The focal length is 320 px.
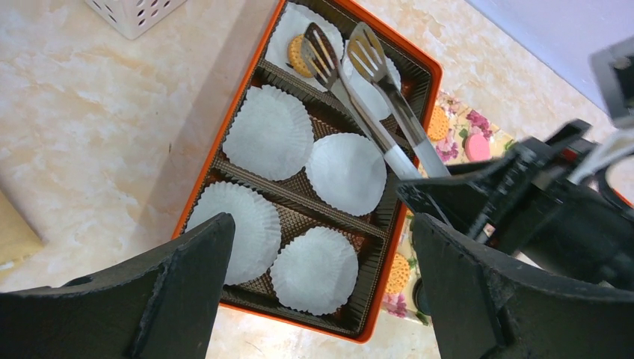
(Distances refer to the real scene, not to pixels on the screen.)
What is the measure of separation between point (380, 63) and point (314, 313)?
0.793ft

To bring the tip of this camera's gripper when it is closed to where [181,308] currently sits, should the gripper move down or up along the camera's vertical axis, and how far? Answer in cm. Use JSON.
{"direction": "down", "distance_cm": 1.9}

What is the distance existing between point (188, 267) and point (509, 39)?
0.624m

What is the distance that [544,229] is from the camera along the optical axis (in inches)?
7.22

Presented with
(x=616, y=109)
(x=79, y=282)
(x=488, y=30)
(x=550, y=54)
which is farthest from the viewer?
(x=550, y=54)

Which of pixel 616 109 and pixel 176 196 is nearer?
pixel 616 109

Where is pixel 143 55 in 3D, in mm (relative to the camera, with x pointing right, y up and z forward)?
(-169, 118, 304)

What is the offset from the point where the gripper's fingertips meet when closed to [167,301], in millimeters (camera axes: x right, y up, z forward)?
(-42, -14, -62)

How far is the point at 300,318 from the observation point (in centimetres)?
29.1

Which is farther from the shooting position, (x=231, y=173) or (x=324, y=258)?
(x=324, y=258)

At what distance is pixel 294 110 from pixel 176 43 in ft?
0.434

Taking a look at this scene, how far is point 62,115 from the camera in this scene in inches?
10.72

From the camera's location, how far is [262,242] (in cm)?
31.3

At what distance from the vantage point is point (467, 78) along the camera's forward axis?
484 millimetres

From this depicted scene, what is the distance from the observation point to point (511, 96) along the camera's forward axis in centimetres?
52.3

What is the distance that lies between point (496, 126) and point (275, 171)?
1.131 feet

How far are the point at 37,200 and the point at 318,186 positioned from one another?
245 millimetres

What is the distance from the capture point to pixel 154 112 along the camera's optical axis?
30.2 cm

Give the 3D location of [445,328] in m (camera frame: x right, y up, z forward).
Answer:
(0.042, -0.051, 0.110)

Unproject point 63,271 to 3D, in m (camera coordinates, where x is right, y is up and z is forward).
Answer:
(-0.211, -0.075, 0.261)

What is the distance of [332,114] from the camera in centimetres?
34.3

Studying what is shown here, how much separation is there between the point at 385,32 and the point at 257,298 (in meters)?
0.311

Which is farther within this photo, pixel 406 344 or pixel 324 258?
pixel 406 344

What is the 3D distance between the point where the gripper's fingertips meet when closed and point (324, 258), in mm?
209

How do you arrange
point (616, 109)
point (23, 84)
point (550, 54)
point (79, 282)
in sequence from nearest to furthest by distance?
1. point (79, 282)
2. point (616, 109)
3. point (23, 84)
4. point (550, 54)

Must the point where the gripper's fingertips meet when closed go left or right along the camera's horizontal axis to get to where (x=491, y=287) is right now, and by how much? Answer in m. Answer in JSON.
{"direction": "right", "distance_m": 0.042}

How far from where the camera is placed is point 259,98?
330 millimetres
